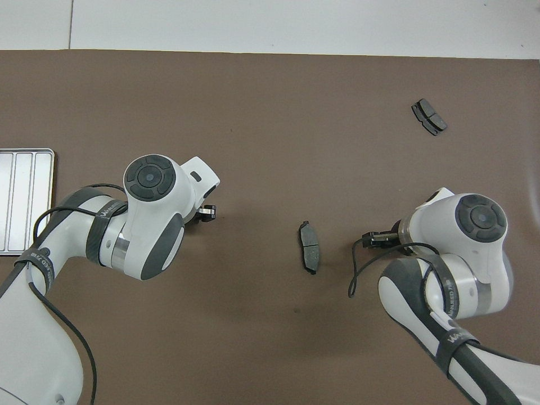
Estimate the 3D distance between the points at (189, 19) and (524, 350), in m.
1.080
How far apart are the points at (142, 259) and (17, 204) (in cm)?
49.2
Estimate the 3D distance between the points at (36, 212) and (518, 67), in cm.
118.1
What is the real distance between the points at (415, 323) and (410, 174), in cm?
46.0
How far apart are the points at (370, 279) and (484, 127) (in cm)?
45.4
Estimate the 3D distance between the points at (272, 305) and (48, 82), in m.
0.740
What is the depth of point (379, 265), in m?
0.860
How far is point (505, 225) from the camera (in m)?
0.529
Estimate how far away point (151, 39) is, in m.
0.932
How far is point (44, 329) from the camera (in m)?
0.406
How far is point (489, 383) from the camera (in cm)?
42.5
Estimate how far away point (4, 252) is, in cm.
85.0
